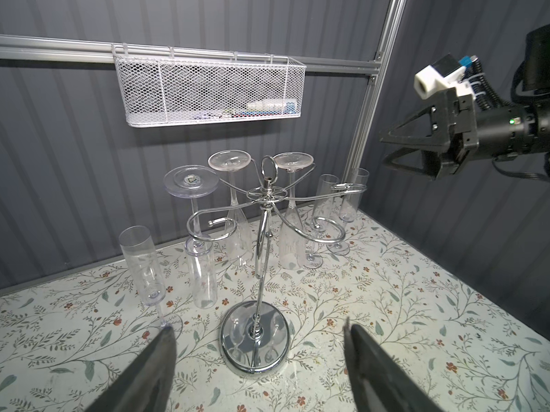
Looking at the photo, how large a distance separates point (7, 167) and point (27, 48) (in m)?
0.223

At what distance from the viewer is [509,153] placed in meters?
0.297

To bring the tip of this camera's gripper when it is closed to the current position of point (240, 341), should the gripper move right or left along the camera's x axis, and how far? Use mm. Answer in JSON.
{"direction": "left", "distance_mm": 63}

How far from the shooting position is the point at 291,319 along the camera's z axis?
1.724ft

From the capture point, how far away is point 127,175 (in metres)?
0.556

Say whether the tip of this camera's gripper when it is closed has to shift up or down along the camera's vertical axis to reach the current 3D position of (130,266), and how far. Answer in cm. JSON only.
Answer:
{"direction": "down", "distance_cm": 3.8}

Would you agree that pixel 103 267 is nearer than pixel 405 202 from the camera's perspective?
Yes

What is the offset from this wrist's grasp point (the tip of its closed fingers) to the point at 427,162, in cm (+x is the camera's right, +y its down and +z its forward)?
(24.5, -11.5, 28.6)

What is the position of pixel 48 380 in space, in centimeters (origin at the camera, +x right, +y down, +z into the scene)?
(-39.9, 28.7, 38.0)

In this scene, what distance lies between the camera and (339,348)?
19.11 inches

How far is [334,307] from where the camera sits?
562mm

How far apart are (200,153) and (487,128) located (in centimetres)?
57.6

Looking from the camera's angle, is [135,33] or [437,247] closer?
[135,33]

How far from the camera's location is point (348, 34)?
69.9 cm

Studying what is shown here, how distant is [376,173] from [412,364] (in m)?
0.613

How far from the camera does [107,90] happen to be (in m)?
0.460

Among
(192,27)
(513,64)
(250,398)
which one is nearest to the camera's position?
(250,398)

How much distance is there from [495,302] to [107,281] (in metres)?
1.042

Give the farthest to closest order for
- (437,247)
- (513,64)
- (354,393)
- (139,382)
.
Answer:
(437,247), (513,64), (354,393), (139,382)

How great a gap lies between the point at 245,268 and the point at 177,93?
426mm

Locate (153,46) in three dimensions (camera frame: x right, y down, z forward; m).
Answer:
(-0.252, -0.307, 0.461)

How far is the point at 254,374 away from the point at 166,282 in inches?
11.76

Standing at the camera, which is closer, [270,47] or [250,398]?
[250,398]

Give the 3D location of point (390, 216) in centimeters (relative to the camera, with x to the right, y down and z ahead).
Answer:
(43.3, 3.6, 90.4)

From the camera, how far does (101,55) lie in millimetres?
419

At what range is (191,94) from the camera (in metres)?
0.435

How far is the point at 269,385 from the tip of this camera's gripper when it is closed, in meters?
0.411
